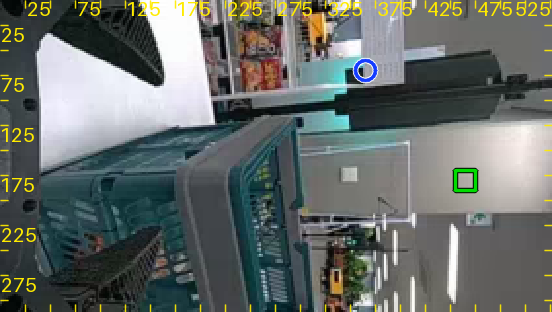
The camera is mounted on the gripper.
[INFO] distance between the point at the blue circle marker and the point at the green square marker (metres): 1.34
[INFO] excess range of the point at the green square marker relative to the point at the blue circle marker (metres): 0.68
